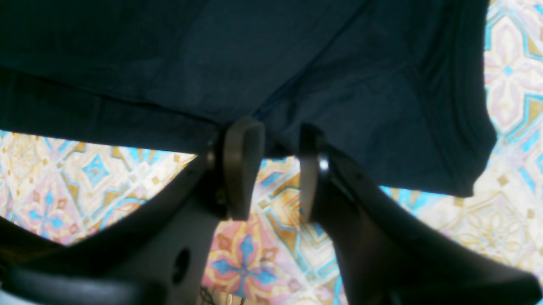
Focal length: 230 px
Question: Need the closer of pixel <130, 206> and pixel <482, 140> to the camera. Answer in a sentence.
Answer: That's pixel <482, 140>.

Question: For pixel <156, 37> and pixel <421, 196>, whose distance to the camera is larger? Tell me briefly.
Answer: Looks like pixel <156, 37>.

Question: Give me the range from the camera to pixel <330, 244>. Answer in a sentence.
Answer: It's about 19.7 cm away.

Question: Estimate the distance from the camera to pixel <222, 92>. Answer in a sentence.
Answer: I'd estimate 22.2 cm.

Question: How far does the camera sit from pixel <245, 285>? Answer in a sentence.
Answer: It's about 21.1 cm away.

